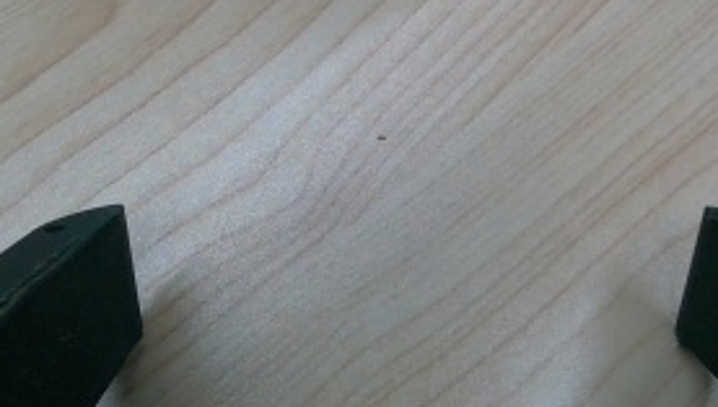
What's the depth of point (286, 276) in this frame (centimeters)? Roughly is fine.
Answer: 10 centimeters
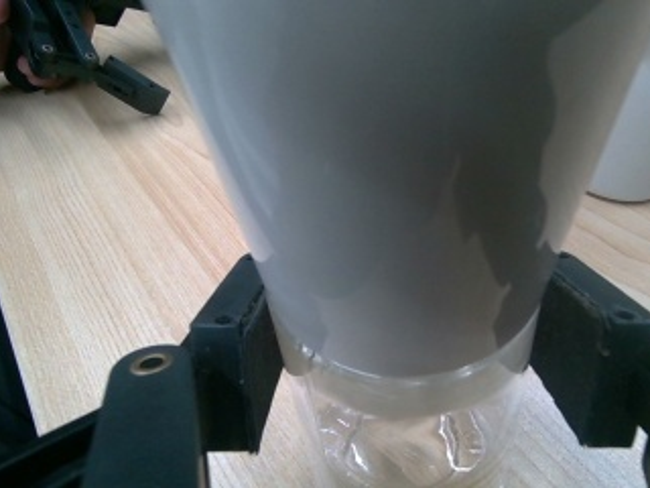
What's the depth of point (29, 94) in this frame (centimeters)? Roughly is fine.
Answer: 36 centimeters
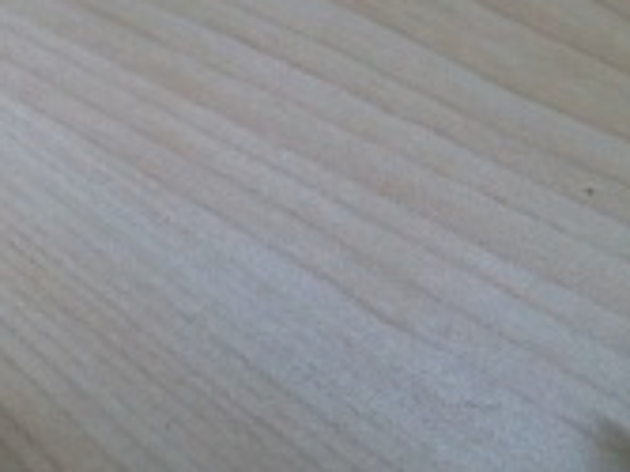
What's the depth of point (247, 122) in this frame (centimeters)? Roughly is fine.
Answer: 12 centimeters
